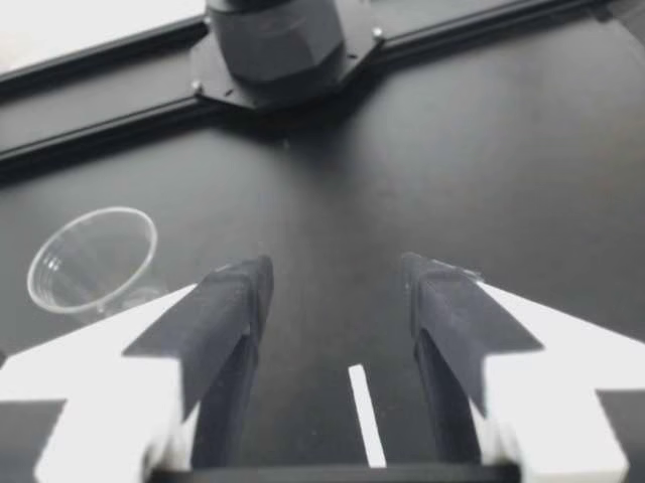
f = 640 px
Does the cup at (96, 258) appear closer to the camera than the spot at pixel (147, 96) in this picture? Answer in JSON. -> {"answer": true}
depth of the spot at pixel (388, 123)
Answer in mm. Answer in JSON. -> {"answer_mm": 567}
Please determine whether the spot at pixel (539, 251) is closer to the camera than the spot at pixel (548, 18). Answer in JSON. -> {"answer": true}
Roughly how much farther back than the spot at pixel (274, 419) is the spot at pixel (102, 176) (mm)? Answer in JSON. -> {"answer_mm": 200}
For this image, determine the depth of the spot at pixel (266, 32). Answer in mm. Answer in JSON. -> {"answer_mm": 568}
Measure how far the cup at (96, 258) and the spot at pixel (539, 251) are from each other. Answer in mm. Answer in JSON. -> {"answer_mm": 326}
